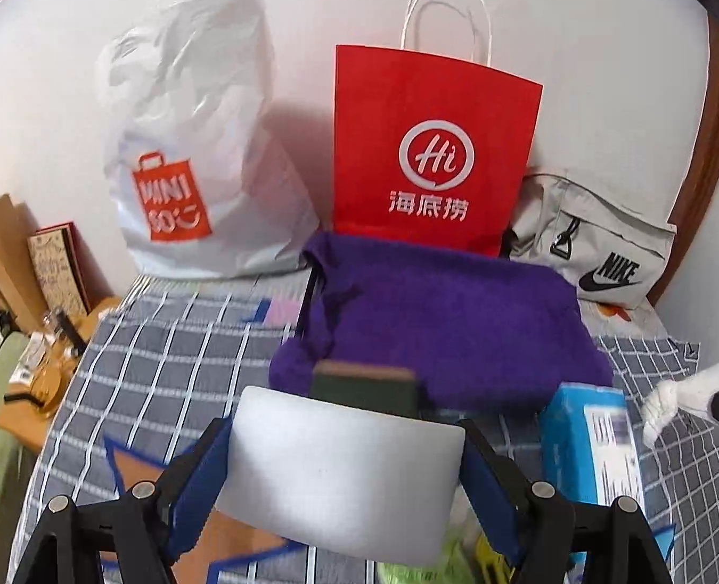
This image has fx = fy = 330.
Taking pixel (x=156, y=344) as the closer one, how much farther is pixel (x=395, y=156)? Roughly is fine. Spell it out. Two inches.
Along the viewing direction, how far away is pixel (x=474, y=396)? Roughly is fine. Spell it out. Ten inches.
Tell me the distance between the camera and pixel (x=335, y=268). Roughly is fine. Spell it out. Fifteen inches.
Would pixel (x=366, y=371) be farther from the viewpoint than pixel (x=168, y=321)? No.
At what distance from the camera does pixel (x=300, y=481) appear? Roughly is fine. Spell it out. Four inches.
Quick check: how far is pixel (x=168, y=321) from pixel (x=300, y=481)? Roughly is fine. Spell it out. Twelve inches.
